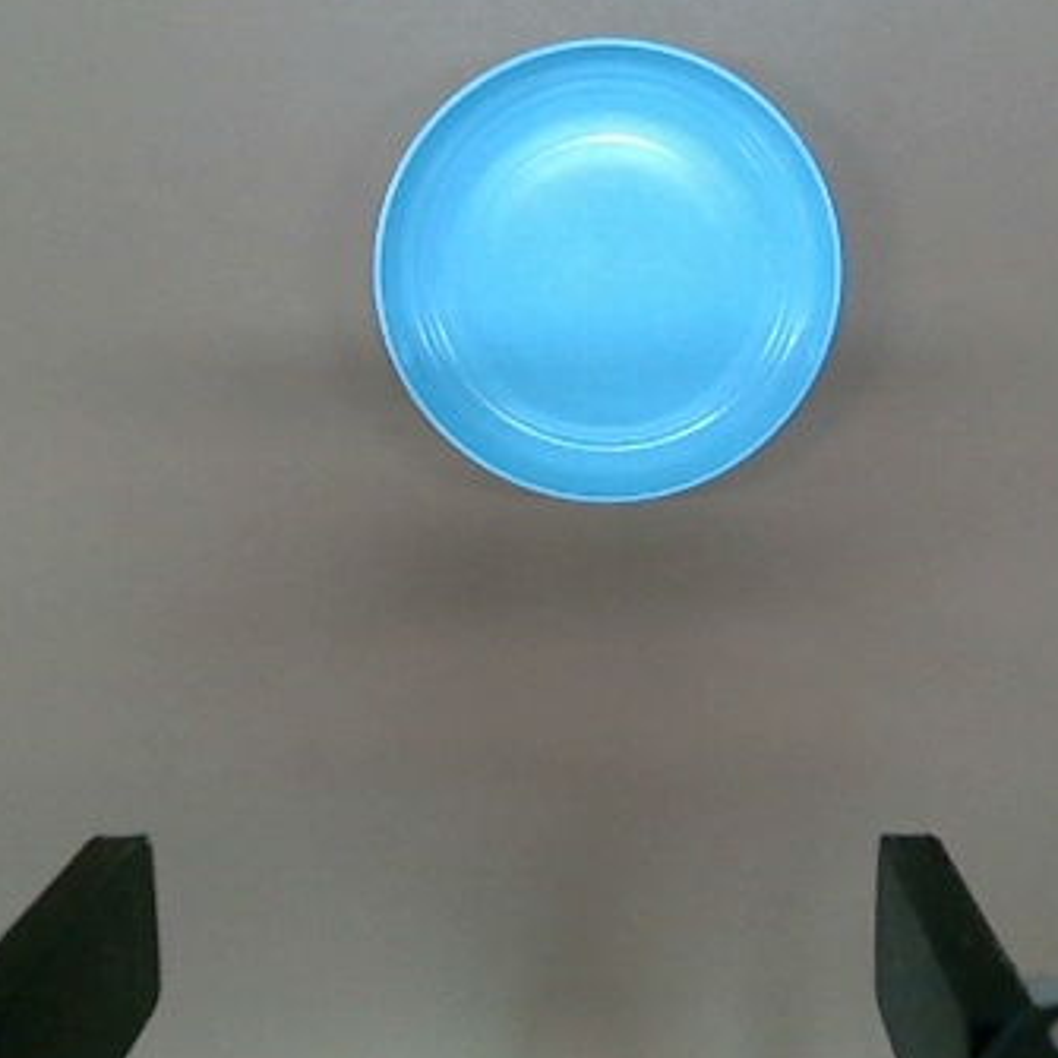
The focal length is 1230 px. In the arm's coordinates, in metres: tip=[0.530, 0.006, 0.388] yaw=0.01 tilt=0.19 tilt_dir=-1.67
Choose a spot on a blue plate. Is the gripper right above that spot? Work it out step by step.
Blue plate: at (611, 311)
Going straight down, the gripper lands at: (589, 302)
Offset right in the picture: about 0.009 m
Offset up in the picture: about -0.004 m
Picture right, in the arm's axes = (cos(yaw), sin(yaw)) = (cos(0.01), sin(0.01)) = (1.000, 0.010)
Picture up, in the arm's axes = (-sin(yaw), cos(yaw)) = (-0.010, 1.000)
Move = offset right * picture right + offset up * picture up = 0.009 * (1.000, 0.010) + (-0.004) * (-0.010, 1.000) = (0.009, -0.004) m
Target = tip + move = (0.530, 0.006) + (0.009, -0.004) = (0.539, 0.002) m
Length of the move = sqrt(0.009^2 + (-0.004)^2) = 0.010 m
Lined up (within 0.02 m)? 0.010 < 0.02, so yes
